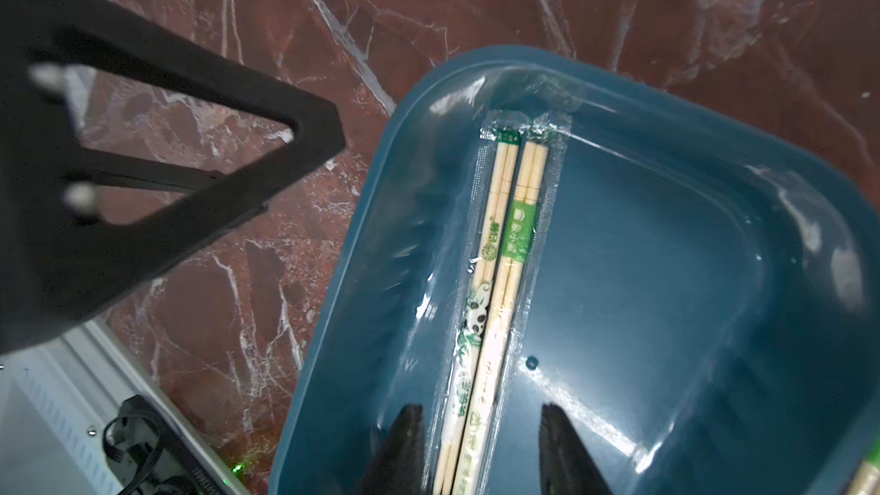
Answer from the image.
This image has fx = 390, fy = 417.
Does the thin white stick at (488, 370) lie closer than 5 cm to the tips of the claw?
Nope.
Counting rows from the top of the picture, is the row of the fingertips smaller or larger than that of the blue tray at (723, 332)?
The row number is larger for the fingertips.
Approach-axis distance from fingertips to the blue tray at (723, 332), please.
Around 6.1 cm forward.
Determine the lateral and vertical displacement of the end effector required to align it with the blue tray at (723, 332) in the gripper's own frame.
The gripper should go 10.1 cm to the right and 3.2 cm down.
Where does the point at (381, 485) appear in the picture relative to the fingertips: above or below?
In the picture, the point at (381, 485) is below the fingertips.
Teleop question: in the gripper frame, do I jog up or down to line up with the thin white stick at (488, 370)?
It's down in the gripper's frame.
